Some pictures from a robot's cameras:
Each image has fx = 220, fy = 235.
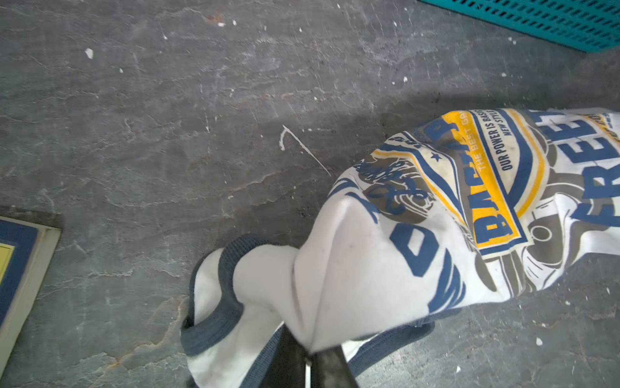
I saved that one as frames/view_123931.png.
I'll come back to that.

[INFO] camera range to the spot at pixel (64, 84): 20.7 centimetres
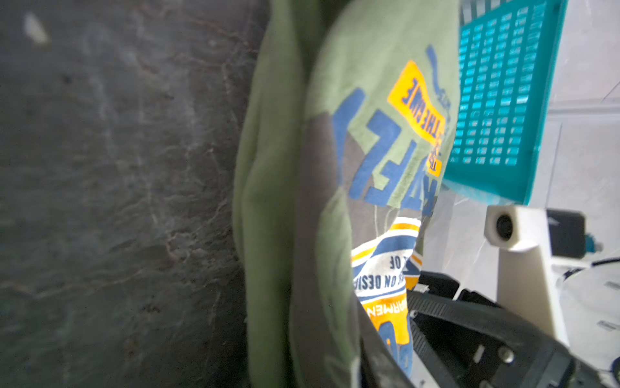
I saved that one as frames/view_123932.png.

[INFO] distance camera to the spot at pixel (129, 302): 6.5 centimetres
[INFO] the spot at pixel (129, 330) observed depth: 6.6 centimetres
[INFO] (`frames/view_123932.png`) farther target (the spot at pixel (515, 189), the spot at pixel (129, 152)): the spot at pixel (515, 189)
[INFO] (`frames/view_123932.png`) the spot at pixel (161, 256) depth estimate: 7.0 centimetres
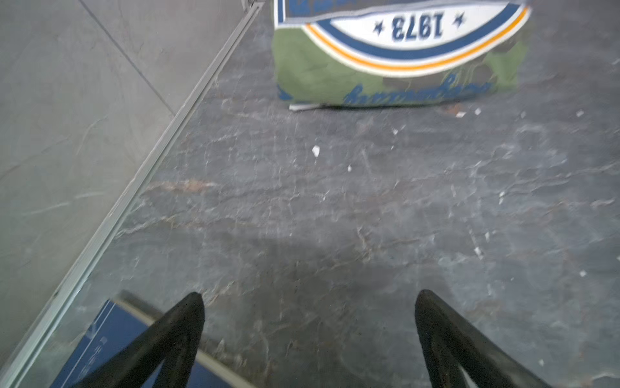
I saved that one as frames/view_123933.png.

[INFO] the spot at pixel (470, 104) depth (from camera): 19.5 centimetres
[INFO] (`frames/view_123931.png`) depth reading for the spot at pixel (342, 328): 7.8 centimetres
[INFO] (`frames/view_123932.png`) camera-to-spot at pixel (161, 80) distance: 6.4 centimetres
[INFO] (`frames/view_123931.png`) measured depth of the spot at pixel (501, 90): 27.1 centimetres
